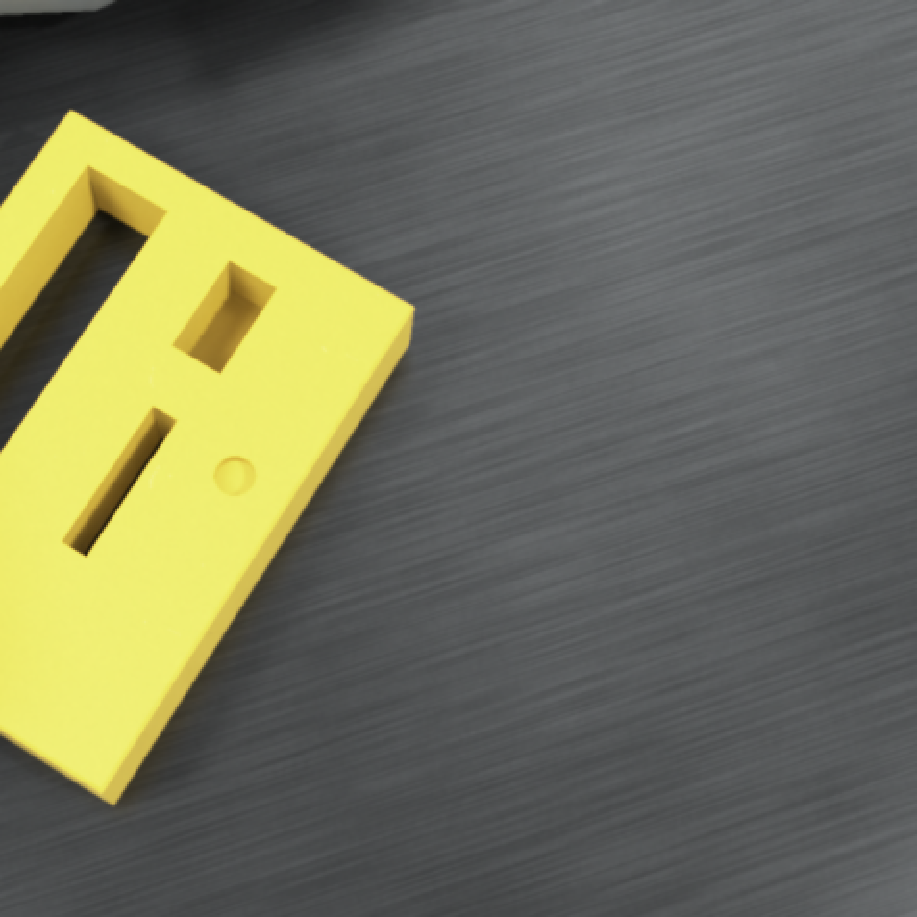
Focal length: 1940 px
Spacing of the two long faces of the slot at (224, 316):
1 cm
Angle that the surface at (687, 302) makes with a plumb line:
90 deg
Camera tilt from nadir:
17 deg
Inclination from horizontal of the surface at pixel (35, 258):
90 deg
